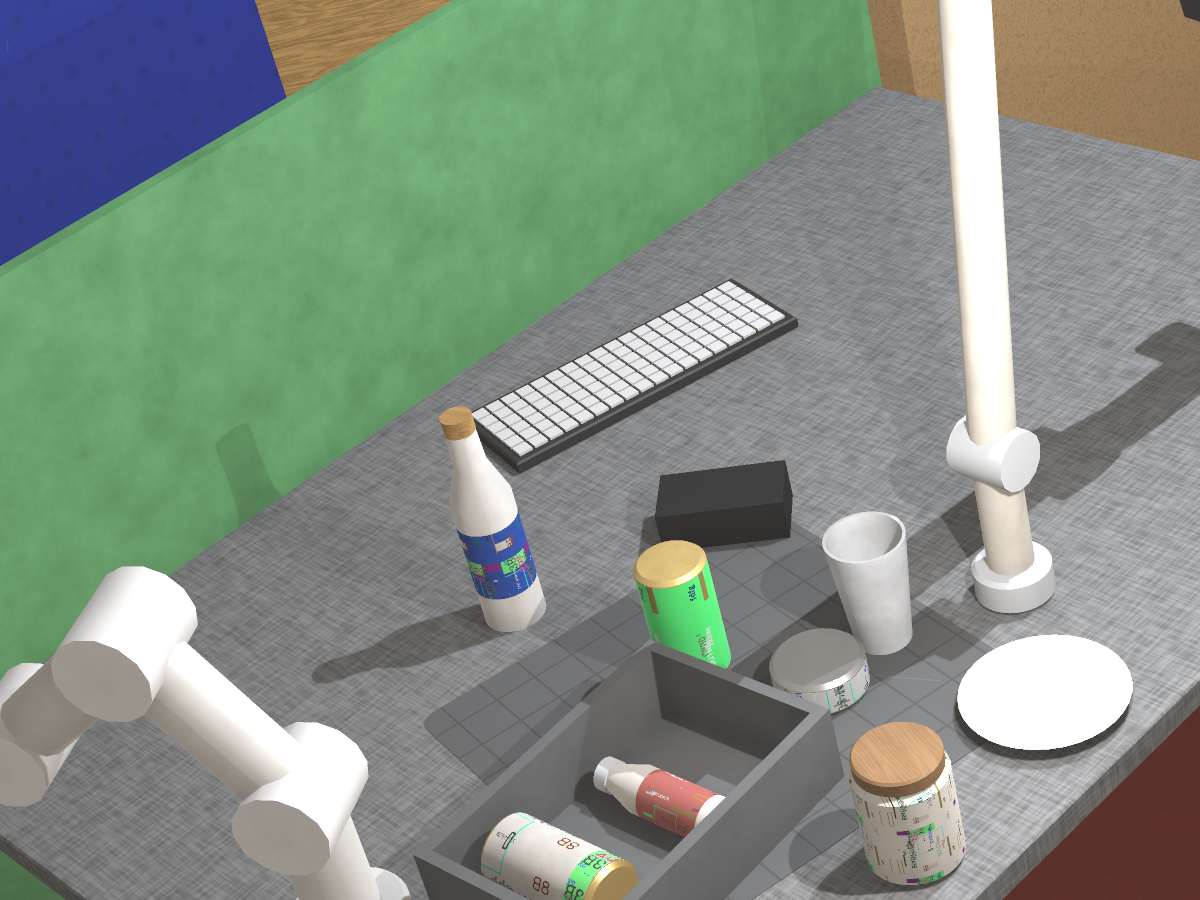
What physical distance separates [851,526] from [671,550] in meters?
0.161

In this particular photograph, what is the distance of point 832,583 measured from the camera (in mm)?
2257

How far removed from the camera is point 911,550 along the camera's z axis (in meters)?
2.273

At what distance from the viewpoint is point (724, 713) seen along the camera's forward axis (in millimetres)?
2090

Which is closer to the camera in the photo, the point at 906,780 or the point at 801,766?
the point at 906,780

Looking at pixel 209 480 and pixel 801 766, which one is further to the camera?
pixel 209 480

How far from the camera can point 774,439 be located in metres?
2.474

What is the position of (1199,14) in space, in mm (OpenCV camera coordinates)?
(529, -385, 2145)

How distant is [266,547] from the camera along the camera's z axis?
8.265ft

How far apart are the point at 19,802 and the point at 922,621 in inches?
31.58

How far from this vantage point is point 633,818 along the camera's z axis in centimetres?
205.1

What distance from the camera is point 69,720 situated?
1926 mm

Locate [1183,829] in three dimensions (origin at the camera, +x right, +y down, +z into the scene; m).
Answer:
(0.700, 0.455, 2.916)

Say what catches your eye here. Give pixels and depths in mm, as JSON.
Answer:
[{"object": "can", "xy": [681, 601], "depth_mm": 2121}]

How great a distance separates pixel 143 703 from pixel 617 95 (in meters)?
1.163

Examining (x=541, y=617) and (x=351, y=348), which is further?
(x=351, y=348)

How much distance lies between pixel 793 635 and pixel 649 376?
474mm

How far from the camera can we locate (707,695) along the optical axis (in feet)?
6.866
